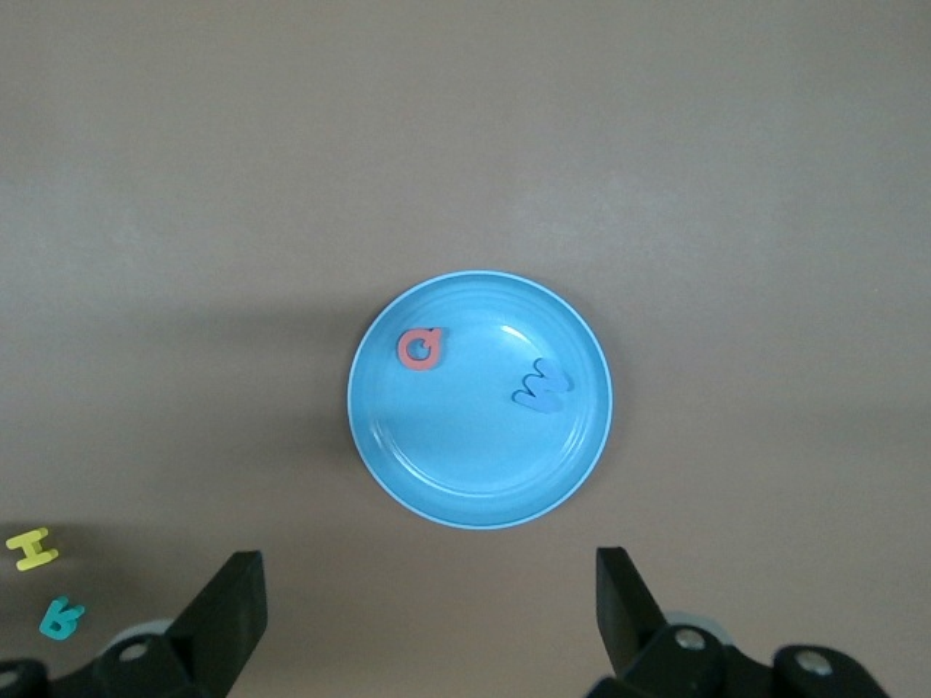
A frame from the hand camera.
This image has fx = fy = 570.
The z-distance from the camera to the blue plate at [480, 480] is 44 cm.
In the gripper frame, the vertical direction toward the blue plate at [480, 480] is down.
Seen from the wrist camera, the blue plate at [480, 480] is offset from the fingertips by 2 cm to the right.
